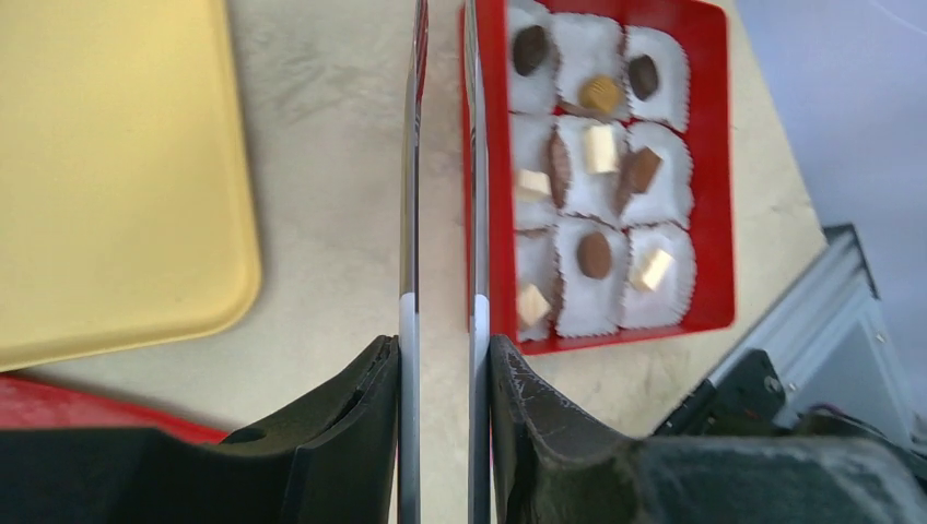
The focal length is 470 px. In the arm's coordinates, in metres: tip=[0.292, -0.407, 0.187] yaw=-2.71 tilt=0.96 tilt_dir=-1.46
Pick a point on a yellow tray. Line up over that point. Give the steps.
Yellow tray: at (130, 266)
Going straight down, the gripper lands at: (348, 319)
Error right in the image ~ -0.117 m
Error up in the image ~ 0.030 m
Image right, in the arm's axes = (cos(yaw), sin(yaw)) = (cos(-2.71), sin(-2.71)) = (-0.908, -0.418)
Image up, in the arm's axes = (-sin(yaw), cos(yaw)) = (0.418, -0.908)
Move = error right * image right + error up * image up = -0.117 * (-0.908, -0.418) + 0.030 * (0.418, -0.908) = (0.119, 0.022) m
Target = tip + move = (0.292, -0.407) + (0.119, 0.022) = (0.411, -0.385) m
Distance to move = sqrt(0.119**2 + 0.022**2) = 0.121 m
Already lined up (within 0.02 m)? 0.121 >= 0.02, so no
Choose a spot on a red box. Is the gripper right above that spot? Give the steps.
Red box: at (693, 21)
Going straight down, the gripper lands at: (348, 319)
Error right in the image ~ 0.255 m
Error up in the image ~ 0.236 m
Image right, in the arm's axes = (cos(yaw), sin(yaw)) = (cos(-2.71), sin(-2.71)) = (-0.908, -0.418)
Image up, in the arm's axes = (-sin(yaw), cos(yaw)) = (0.418, -0.908)
Move = error right * image right + error up * image up = 0.255 * (-0.908, -0.418) + 0.236 * (0.418, -0.908) = (-0.133, -0.321) m
Target = tip + move = (0.292, -0.407) + (-0.133, -0.321) = (0.159, -0.728) m
Distance to move = sqrt((-0.133)**2 + (-0.321)**2) = 0.347 m
Lined up (within 0.02 m)? 0.347 >= 0.02, so no
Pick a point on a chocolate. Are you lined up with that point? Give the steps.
Chocolate: at (642, 68)
Going straight down, the gripper lands at: (348, 319)
Error right in the image ~ 0.228 m
Error up in the image ~ 0.203 m
Image right, in the arm's axes = (cos(yaw), sin(yaw)) = (cos(-2.71), sin(-2.71)) = (-0.908, -0.418)
Image up, in the arm's axes = (-sin(yaw), cos(yaw)) = (0.418, -0.908)
Move = error right * image right + error up * image up = 0.228 * (-0.908, -0.418) + 0.203 * (0.418, -0.908) = (-0.122, -0.280) m
Target = tip + move = (0.292, -0.407) + (-0.122, -0.280) = (0.170, -0.687) m
Distance to move = sqrt((-0.122)**2 + (-0.280)**2) = 0.305 m
Lined up (within 0.02 m)? 0.305 >= 0.02, so no
